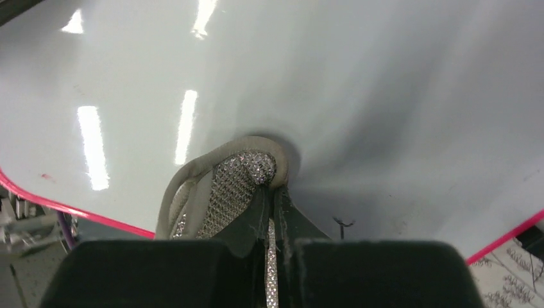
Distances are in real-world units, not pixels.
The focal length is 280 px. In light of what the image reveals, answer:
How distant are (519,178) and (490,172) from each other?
0.057 feet

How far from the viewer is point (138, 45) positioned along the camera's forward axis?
11.7 centimetres

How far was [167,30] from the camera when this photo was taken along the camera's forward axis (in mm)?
113

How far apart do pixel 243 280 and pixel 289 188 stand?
0.344ft

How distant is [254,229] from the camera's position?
8.8cm

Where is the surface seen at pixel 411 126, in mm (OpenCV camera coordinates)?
(65, -14, 130)

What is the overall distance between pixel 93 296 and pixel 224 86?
108 millimetres

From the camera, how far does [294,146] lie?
0.141 m

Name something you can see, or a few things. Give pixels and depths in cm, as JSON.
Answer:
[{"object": "sparkly cloth", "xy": [225, 186], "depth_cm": 14.4}, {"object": "glossy board", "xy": [320, 77], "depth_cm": 12.5}]

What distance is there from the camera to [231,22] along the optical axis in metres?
0.111

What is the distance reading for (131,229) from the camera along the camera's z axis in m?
0.179

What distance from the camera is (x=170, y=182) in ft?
0.479

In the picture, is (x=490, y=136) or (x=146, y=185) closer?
(x=490, y=136)

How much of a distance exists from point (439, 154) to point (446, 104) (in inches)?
1.05

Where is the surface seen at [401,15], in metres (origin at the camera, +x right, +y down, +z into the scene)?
(0.049, -0.055, 0.107)

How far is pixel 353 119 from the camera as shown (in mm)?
132
